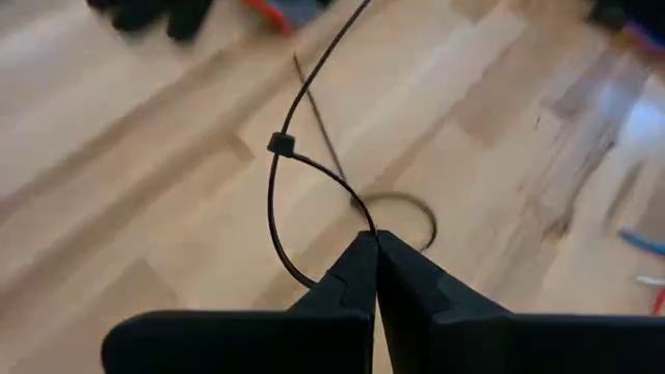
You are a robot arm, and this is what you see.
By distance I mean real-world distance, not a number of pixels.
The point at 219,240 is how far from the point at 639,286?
Straight line: 13.1in.
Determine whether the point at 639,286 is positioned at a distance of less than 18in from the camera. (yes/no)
Yes.
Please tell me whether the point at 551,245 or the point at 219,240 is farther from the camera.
I'd go with the point at 551,245.
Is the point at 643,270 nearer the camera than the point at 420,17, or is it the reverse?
The point at 643,270 is closer to the camera.
